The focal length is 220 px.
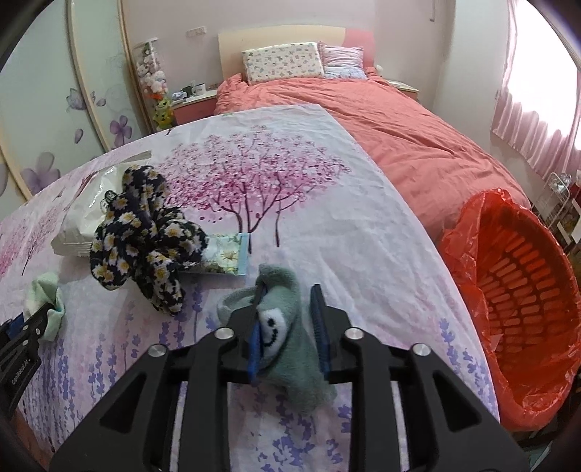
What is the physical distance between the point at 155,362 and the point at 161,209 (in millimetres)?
83

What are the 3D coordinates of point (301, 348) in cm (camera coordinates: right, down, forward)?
(0.5, 5.3, 9.6)

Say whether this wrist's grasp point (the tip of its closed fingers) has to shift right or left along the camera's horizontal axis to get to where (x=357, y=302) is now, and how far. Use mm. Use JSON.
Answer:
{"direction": "right", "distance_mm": 38}

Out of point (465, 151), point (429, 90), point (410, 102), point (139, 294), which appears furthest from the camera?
point (429, 90)

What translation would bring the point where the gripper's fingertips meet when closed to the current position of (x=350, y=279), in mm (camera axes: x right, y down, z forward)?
(36, -10, 6)

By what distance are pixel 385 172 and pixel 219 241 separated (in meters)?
0.626

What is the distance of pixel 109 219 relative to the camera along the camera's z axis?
83 mm

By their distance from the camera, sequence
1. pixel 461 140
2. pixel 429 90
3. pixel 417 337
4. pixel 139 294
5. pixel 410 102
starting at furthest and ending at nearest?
pixel 429 90 → pixel 410 102 → pixel 461 140 → pixel 139 294 → pixel 417 337

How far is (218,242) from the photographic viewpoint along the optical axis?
0.149 metres

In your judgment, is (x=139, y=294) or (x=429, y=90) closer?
(x=139, y=294)

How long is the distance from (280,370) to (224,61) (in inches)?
86.85

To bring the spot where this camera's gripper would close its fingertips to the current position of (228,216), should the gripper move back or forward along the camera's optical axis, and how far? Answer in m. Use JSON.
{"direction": "forward", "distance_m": 0.047}

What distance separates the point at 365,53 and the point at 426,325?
2471 mm

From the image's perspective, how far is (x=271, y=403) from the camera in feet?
0.297

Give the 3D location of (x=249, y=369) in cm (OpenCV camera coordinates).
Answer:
(-1.3, 4.3, 6.2)

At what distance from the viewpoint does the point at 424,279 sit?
0.129m

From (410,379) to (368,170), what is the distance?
0.194 metres

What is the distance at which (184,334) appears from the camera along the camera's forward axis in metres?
0.115

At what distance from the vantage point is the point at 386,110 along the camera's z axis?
1.070m

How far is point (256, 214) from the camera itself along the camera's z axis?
175mm

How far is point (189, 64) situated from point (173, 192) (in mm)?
2152

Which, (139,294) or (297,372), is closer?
(297,372)

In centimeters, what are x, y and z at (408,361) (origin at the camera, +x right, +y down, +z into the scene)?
(4.1, 4.3, 6.1)

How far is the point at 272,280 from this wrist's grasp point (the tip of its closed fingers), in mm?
24

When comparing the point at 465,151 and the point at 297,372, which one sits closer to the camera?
the point at 297,372

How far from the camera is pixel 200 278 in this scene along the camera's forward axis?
139 mm

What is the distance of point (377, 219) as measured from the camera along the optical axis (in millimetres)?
165
